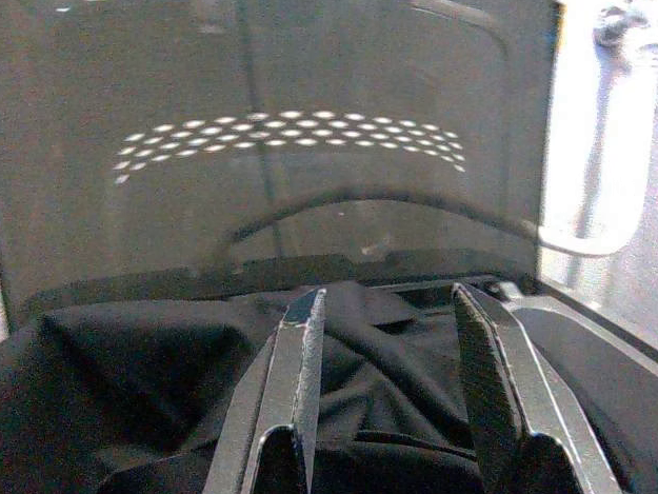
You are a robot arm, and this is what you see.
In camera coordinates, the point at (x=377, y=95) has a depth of 34.1 centimetres.
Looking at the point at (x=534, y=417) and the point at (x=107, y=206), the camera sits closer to the point at (x=534, y=417).
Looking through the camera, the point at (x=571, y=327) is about 33.8 centimetres away.
